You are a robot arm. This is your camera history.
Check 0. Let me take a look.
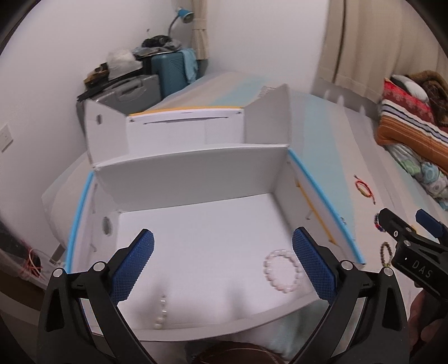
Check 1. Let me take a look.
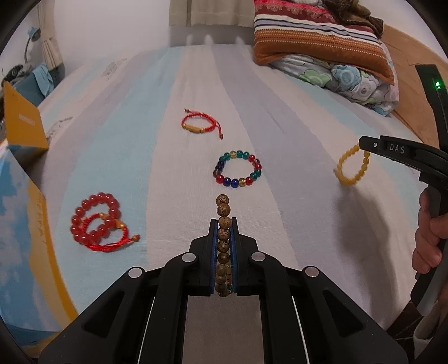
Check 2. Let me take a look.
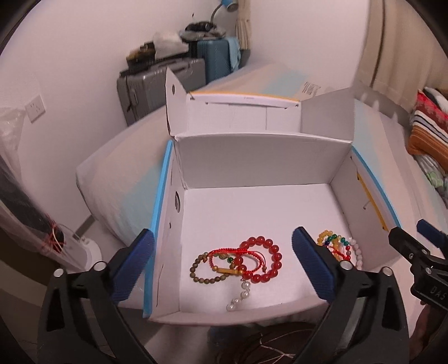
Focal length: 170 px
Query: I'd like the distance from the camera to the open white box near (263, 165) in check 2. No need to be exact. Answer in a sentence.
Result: The camera depth at the open white box near (263, 165) in check 2 is 30 centimetres.
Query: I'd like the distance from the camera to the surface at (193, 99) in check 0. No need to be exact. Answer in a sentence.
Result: As far as I can tell, the surface at (193, 99) in check 0 is 78 centimetres from the camera.
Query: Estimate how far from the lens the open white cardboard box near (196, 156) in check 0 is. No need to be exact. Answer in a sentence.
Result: From the lens, the open white cardboard box near (196, 156) in check 0 is about 26 centimetres away.
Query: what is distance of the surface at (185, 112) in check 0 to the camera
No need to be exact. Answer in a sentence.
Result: As far as I can tell, the surface at (185, 112) in check 0 is 45 centimetres from the camera.
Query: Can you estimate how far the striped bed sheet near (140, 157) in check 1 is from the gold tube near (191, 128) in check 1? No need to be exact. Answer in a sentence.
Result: The distance from the gold tube near (191, 128) in check 1 to the striped bed sheet near (140, 157) in check 1 is 10 centimetres.
